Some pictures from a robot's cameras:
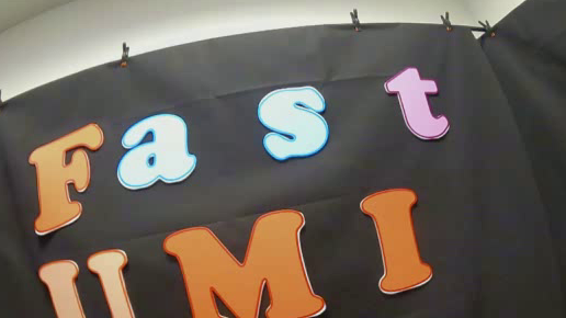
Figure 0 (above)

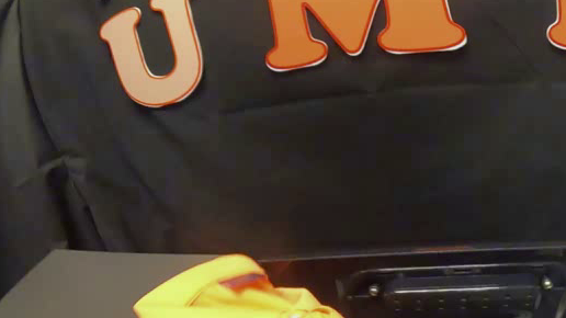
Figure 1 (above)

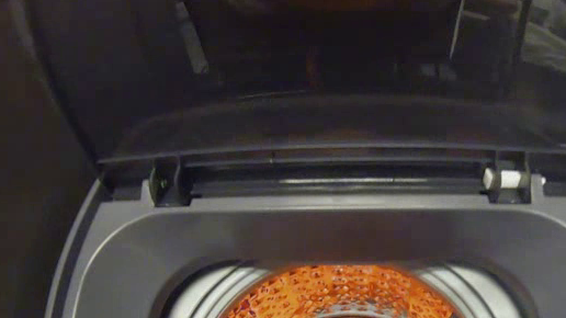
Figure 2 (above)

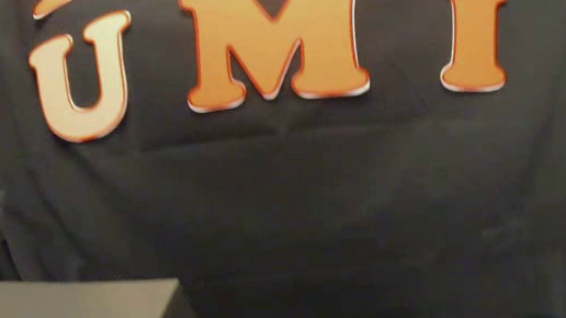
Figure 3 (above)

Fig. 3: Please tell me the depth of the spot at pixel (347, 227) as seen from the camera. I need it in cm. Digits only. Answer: 77.3
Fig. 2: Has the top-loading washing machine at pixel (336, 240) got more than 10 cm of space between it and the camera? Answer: Yes.
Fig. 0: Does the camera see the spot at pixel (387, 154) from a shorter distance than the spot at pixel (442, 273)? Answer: No.
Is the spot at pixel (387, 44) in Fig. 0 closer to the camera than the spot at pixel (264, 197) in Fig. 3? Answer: No.
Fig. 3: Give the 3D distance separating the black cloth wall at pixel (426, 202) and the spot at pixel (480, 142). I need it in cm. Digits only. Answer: 20.7
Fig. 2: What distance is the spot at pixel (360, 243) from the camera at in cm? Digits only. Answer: 21.5
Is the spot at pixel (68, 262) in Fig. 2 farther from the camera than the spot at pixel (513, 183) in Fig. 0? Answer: No.
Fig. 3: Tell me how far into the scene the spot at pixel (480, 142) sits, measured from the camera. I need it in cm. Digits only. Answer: 71.0
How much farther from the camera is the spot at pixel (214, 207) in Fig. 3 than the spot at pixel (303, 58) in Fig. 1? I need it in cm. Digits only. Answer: 12.1
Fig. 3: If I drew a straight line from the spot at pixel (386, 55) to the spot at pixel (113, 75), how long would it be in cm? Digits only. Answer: 59.3
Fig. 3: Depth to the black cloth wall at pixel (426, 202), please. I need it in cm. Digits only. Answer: 74.9
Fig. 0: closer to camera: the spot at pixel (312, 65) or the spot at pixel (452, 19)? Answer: spot at pixel (312, 65)
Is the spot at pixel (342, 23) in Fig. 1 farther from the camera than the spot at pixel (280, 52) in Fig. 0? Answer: No.
